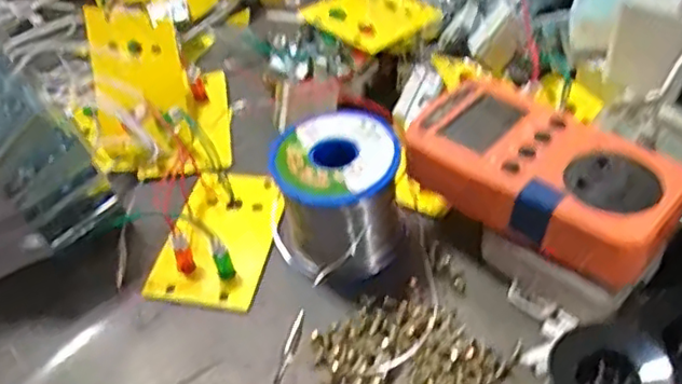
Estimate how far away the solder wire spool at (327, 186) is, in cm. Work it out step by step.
Opposite edges: (340, 109), (339, 281)
Physical size ≈ 9.1 cm
Size in the image = √((340 - 339)² + (281 - 109)²) = 172 px
Focal length ≈ 680 px
Distance from the camera = focal length × physical size / size in the image = 680 × 9.1 / 172 = 36.0 cm
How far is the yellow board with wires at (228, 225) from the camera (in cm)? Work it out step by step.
Opposite edges: (241, 174), (194, 305)
Physical size ≈ 7.8 cm
Size in the image = √((241 - 194)² + (305 - 174)²) = 139 px
Distance from the camera = focal length × physical size / size in the image = 680 × 7.8 / 139 = 38.2 cm
